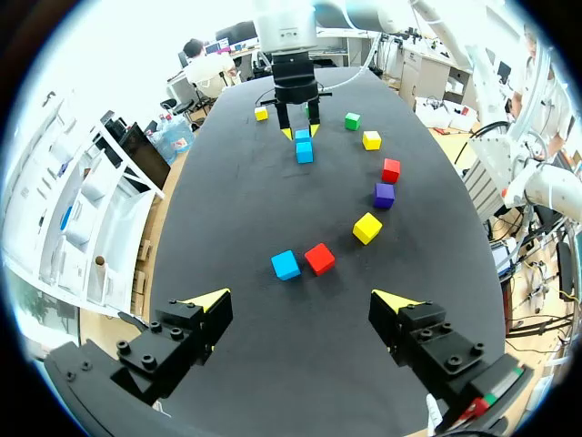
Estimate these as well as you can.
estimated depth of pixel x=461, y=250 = 10 inches
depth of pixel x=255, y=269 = 11 inches
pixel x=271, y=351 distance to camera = 9 inches
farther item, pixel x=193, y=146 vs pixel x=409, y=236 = Pixel x=193, y=146
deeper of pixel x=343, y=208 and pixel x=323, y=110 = Pixel x=323, y=110
